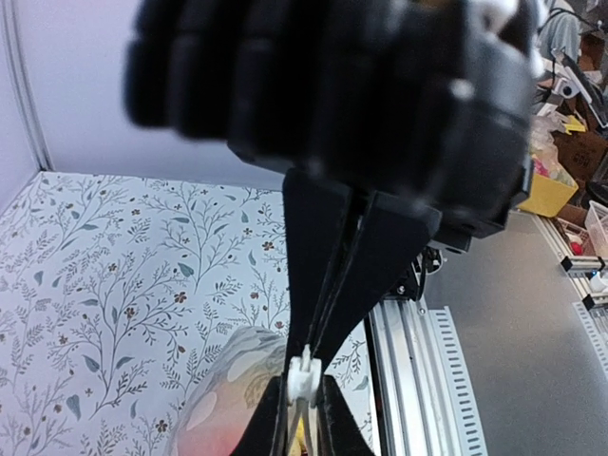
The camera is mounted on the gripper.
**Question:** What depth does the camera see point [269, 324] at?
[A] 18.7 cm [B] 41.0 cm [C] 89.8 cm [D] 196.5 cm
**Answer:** [B] 41.0 cm

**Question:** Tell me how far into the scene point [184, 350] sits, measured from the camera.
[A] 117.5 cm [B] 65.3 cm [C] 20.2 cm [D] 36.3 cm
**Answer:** [D] 36.3 cm

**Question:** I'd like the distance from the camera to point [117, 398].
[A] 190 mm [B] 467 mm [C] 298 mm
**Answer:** [C] 298 mm

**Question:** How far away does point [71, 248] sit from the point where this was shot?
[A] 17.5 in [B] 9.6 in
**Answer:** [A] 17.5 in

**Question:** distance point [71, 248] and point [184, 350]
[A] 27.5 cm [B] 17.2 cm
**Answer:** [A] 27.5 cm

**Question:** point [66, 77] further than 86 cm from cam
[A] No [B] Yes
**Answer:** [A] No

